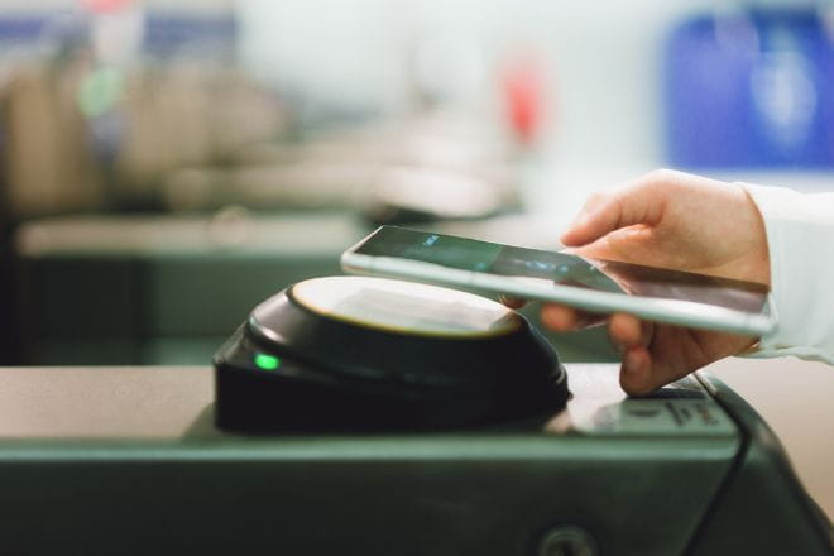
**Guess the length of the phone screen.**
14.2 cm

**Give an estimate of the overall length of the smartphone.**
14.7 cm

